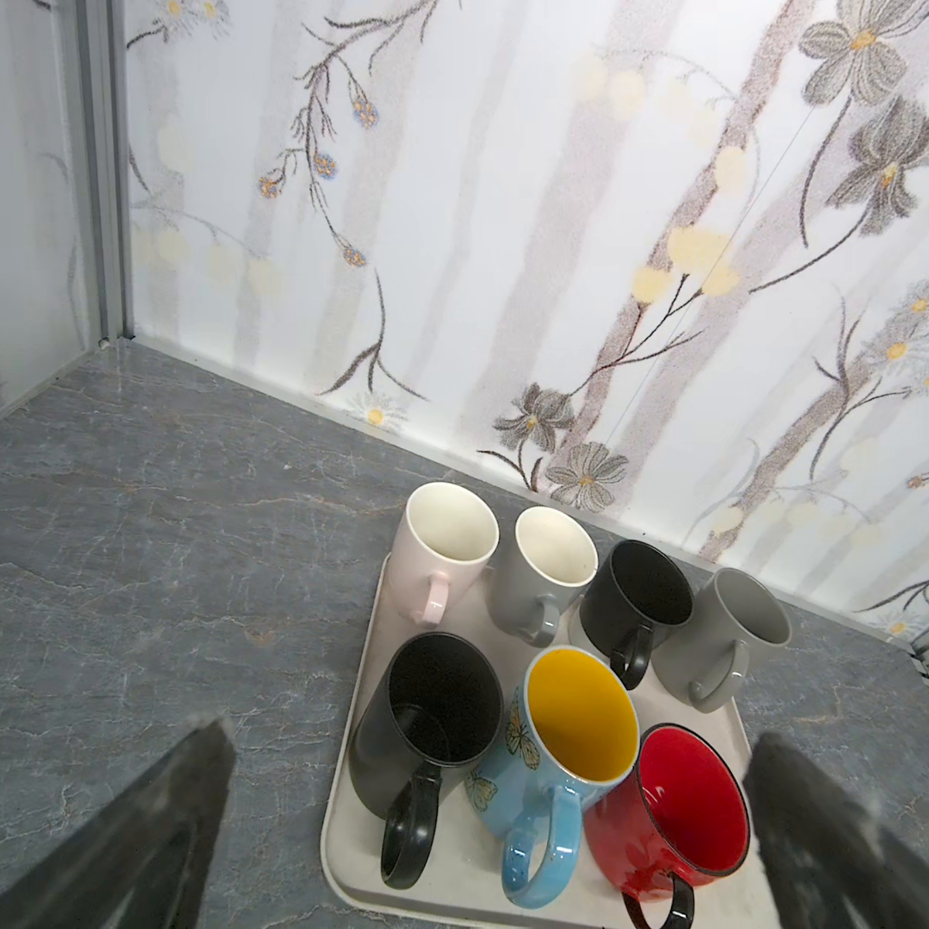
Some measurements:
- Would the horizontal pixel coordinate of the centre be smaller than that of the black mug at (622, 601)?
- Yes
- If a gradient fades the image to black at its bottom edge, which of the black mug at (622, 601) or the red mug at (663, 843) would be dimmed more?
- The red mug
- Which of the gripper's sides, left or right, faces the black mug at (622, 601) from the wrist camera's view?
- Right
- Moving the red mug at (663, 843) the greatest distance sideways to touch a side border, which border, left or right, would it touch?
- Left
